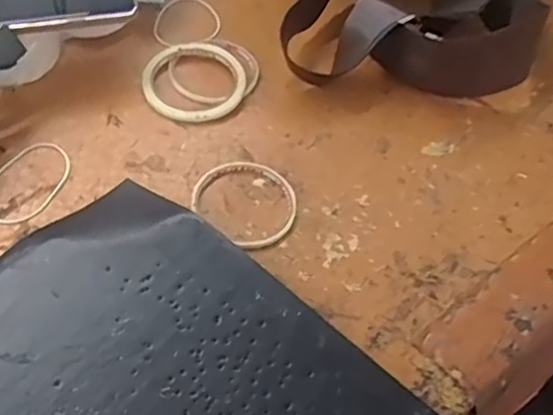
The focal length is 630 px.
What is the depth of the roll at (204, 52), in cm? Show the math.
Endpoints: (141, 83), (247, 83)
Physical size ≈ 9.8 cm
Size in the image = 247 - 141 = 106 px
Distance = focal length × physical size / size in the image = 630 × 9.8 / 106 = 58.2 cm
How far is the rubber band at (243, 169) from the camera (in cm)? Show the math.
Endpoints: (205, 172), (286, 237)
Physical size ≈ 8.5 cm
Size in the image = √((286 - 205)² + (237 - 172)²) = 104 px
Distance = focal length × physical size / size in the image = 630 × 8.5 / 104 = 51.5 cm
